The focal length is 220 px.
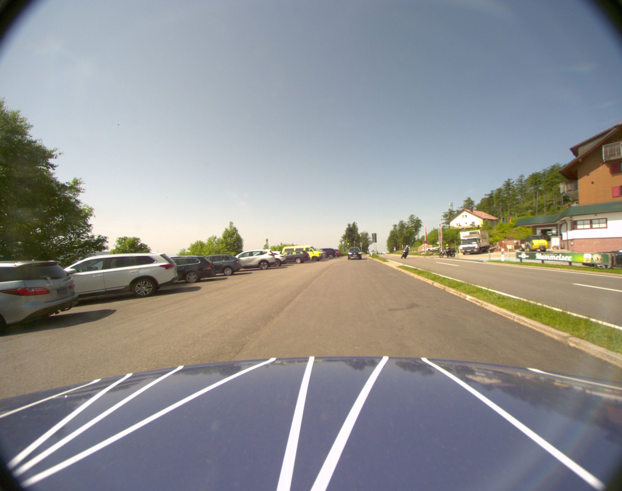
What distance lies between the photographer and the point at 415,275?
10.6m

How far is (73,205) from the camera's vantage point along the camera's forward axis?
1165cm

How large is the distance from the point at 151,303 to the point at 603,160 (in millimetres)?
47466

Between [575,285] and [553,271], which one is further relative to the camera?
[553,271]

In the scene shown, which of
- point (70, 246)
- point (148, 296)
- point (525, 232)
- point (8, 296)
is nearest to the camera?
point (8, 296)

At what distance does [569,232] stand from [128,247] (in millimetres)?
53778

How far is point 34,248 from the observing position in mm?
9665

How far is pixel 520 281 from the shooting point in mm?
9259

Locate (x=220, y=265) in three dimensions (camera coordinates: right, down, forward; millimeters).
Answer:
(-5914, 1125, 14154)

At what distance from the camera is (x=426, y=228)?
4376 cm

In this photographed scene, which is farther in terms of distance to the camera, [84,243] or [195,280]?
[84,243]

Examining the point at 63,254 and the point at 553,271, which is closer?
the point at 553,271

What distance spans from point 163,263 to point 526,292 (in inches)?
504

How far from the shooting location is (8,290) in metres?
4.61

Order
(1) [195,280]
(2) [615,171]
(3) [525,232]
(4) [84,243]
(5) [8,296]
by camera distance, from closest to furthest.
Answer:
1. (5) [8,296]
2. (1) [195,280]
3. (4) [84,243]
4. (2) [615,171]
5. (3) [525,232]

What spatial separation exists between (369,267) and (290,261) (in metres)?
9.27

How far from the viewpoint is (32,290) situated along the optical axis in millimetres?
4867

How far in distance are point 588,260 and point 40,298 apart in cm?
2212

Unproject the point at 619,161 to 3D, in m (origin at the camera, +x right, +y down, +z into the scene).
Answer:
(36.99, -10.39, 26.29)

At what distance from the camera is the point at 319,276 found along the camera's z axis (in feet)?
40.6

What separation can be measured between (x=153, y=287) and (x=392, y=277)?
1062 cm

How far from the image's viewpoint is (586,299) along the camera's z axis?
19.9ft

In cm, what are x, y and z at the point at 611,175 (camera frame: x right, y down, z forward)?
(3665, -886, 2674)
